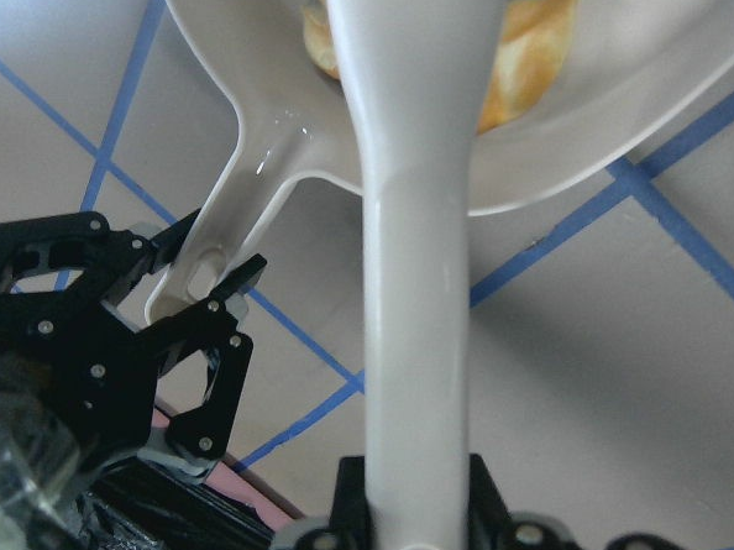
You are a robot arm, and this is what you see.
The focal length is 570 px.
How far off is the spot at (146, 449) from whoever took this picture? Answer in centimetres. 20.2
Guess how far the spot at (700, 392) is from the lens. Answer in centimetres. 30.6
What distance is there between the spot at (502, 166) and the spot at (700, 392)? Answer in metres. 0.167
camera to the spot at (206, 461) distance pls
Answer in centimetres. 20.2
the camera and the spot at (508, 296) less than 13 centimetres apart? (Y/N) N
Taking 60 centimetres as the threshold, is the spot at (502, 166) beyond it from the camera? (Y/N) N
